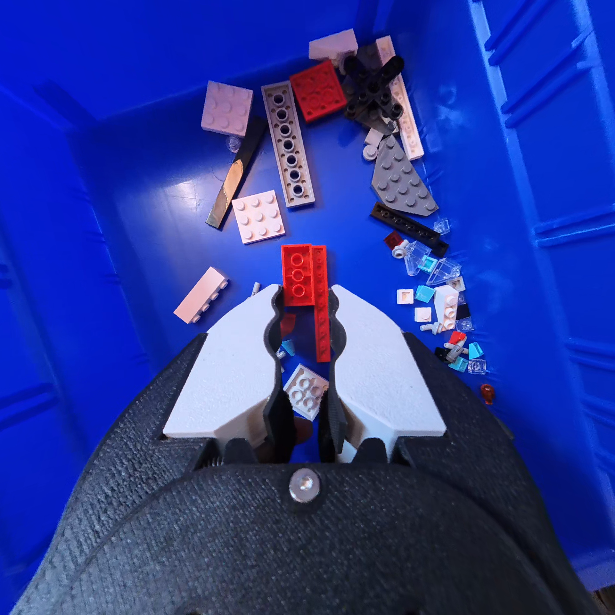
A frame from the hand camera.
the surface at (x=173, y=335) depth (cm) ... 14.8
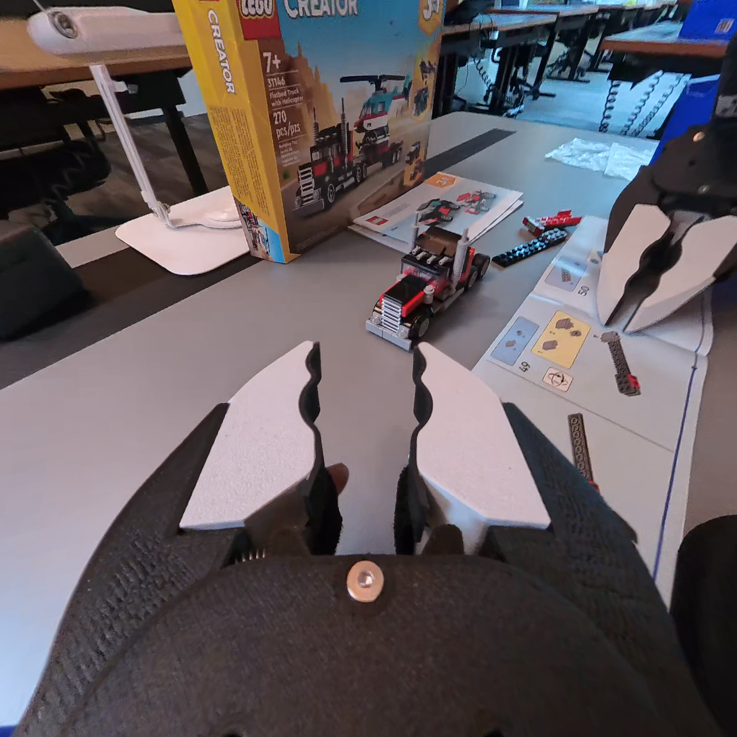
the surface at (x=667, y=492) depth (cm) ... 16.2
